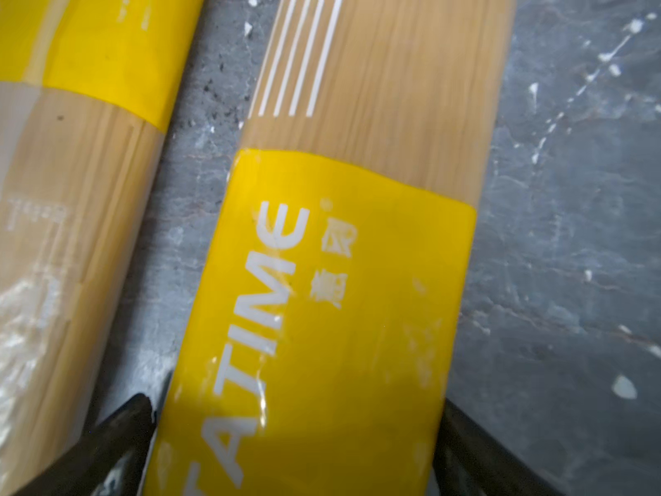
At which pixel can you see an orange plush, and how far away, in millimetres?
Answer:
not in frame
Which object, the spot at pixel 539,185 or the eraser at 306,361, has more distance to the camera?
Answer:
not visible
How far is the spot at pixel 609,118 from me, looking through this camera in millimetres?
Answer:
124
